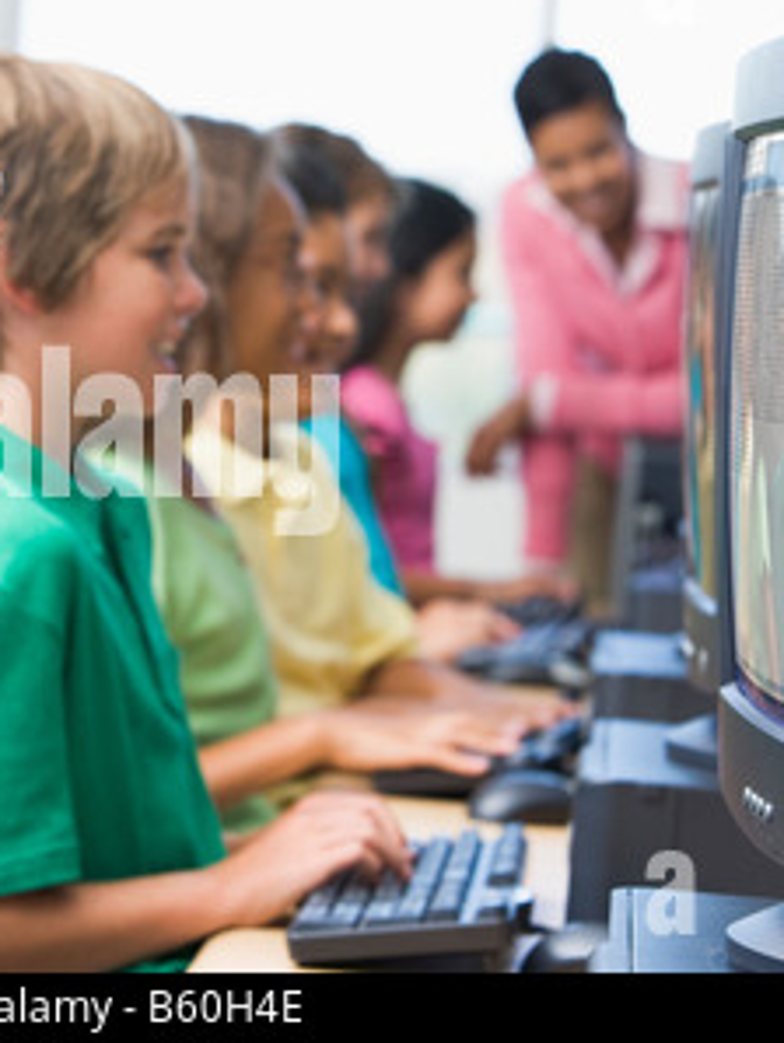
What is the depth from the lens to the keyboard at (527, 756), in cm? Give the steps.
Opposite edges: (376, 789), (589, 727)
True size across the view ≈ 21.5 cm
Size in pixels = √((589 − 376)² + (789 − 727)²) = 222 px
Focal length ≈ 1940 px
Depth = focal length × true size / size in pixels = 1940 × 21.5 / 222 = 187.9 cm
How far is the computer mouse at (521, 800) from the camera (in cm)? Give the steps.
Opposite edges: (471, 795), (572, 799)
True size across the view ≈ 9.1 cm
Size in pixels = √((572 − 471)² + (799 − 795)²) = 101 px
Depth = focal length × true size / size in pixels = 1940 × 9.1 / 101 = 174.8 cm
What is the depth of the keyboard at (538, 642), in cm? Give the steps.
Opposite edges: (455, 660), (589, 659)
True size across the view ≈ 18.1 cm
Size in pixels = √((589 − 455)² + (660 − 659)²) = 134 px
Depth = focal length × true size / size in pixels = 1940 × 18.1 / 134 = 262.0 cm
